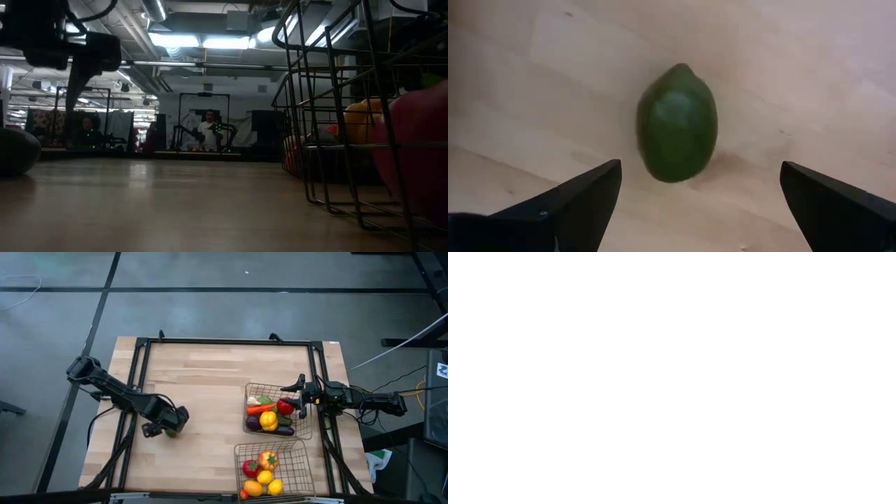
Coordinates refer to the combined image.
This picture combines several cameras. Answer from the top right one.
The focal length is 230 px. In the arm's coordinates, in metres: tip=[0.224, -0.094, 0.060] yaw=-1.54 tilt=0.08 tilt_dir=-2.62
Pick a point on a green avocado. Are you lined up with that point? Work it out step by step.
Green avocado: pixel (678, 124)
Where the gripper would land: (690, 143)
Gap right in the picture ~ -0.006 m
Gap up in the picture ~ 0.012 m
Picture right, in the arm's axes = (cos(yaw), sin(yaw)) = (cos(-1.54), sin(-1.54)) = (0.031, -1.000)
Picture up, in the arm's axes = (-sin(yaw), cos(yaw)) = (1.000, 0.031)
Move = gap right * picture right + gap up * picture up = -0.006 * (0.031, -1.000) + 0.012 * (1.000, 0.031) = (0.012, 0.006) m
Target = tip + move = (0.224, -0.094) + (0.012, 0.006) = (0.236, -0.088) m
Distance to move = sqrt(0.012**2 + 0.006**2) = 0.013 m
Lined up (within 0.02 m)? 0.013 < 0.02, so yes
